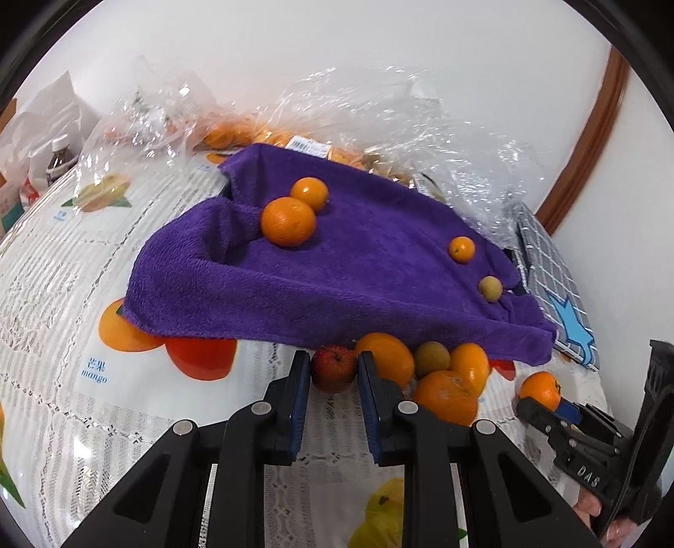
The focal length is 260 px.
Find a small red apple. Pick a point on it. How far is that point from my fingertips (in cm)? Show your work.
Where the fingertips would meet: pixel (332, 360), depth ≈ 13.1 cm
Small red apple: pixel (333, 368), depth ≈ 11.1 cm
Forward = object depth − fingertip depth = 11.1 − 13.1 = -2.0 cm
Right of the fingertips ≈ 0.0 cm
Down from the fingertips ≈ -0.2 cm
Distance = √(forward² + right² + down²) = √((-2.0)² + 0.0² + (-0.2)²) = 2.0 cm
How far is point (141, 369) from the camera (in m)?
0.10
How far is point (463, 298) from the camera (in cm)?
23.5
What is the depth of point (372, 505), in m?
0.10
